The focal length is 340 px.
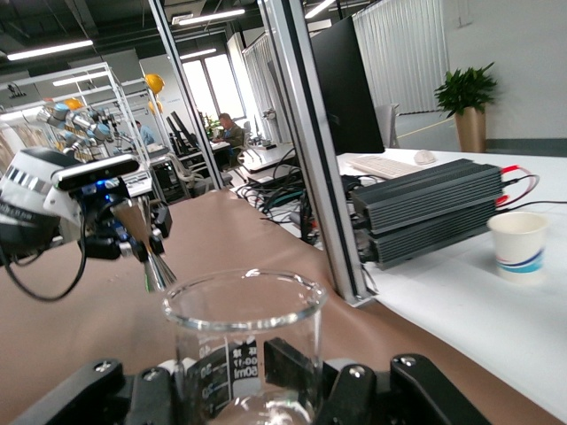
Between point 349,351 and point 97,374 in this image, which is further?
point 349,351

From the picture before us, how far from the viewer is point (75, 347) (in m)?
0.623

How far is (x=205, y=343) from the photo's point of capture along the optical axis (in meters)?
0.098

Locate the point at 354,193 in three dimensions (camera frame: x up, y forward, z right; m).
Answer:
(0.039, 0.655, 0.132)

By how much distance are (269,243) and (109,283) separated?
431 millimetres

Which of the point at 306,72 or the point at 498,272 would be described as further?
the point at 498,272

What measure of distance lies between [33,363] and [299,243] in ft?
1.826

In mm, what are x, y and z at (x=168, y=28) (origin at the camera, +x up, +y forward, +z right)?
(741, 1360, -467)

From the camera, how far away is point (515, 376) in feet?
1.155

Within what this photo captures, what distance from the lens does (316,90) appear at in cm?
43.2

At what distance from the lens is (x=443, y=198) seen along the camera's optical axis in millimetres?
595

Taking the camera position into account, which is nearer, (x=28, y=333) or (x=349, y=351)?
(x=349, y=351)

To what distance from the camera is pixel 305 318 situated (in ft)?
0.342

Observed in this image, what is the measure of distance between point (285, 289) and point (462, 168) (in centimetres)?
59.8

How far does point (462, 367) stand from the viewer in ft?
1.199

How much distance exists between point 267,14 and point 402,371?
41.8 cm

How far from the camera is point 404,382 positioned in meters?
0.099

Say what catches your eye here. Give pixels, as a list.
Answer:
- glass cup (244, 332)
